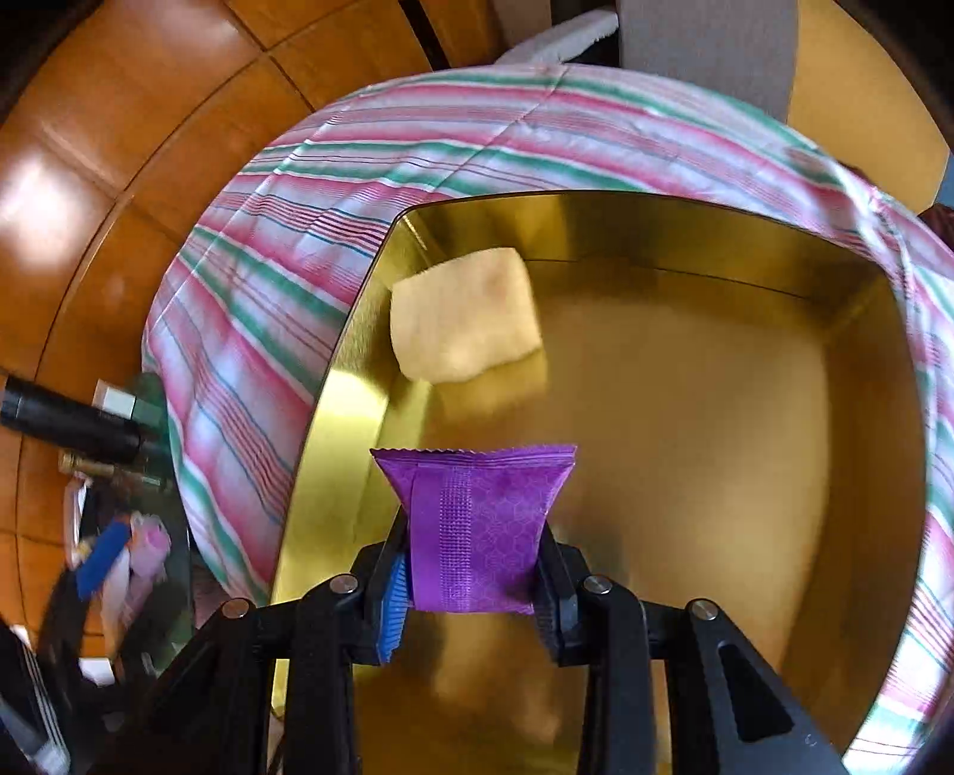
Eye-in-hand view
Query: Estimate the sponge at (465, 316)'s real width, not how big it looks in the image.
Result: 6.9 cm.
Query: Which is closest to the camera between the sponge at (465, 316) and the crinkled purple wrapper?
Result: The crinkled purple wrapper.
